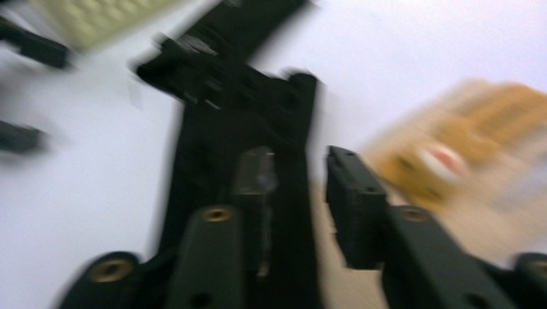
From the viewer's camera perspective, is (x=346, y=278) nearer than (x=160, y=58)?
Yes

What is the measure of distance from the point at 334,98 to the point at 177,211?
0.143 m

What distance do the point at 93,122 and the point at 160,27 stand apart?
0.418ft

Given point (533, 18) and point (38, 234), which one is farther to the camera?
point (533, 18)

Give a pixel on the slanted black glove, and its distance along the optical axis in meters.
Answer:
(239, 97), 0.215 meters

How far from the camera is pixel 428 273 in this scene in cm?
5.1

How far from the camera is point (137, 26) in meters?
0.286

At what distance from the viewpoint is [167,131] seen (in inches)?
8.42

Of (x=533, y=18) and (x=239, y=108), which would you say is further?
(x=533, y=18)

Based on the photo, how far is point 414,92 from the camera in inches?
8.70

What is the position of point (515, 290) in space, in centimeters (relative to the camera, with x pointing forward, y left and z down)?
(5.8, -5.0, 2.8)

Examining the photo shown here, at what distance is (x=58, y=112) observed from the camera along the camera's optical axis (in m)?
0.231

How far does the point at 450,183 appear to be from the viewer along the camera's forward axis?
0.150m

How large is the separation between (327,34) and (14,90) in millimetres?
288

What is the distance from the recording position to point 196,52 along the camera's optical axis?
9.32 inches

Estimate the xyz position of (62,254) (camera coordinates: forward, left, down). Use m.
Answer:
(0.168, 0.127, 0.061)

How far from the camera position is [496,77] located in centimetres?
22.4

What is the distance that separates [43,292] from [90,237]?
35mm
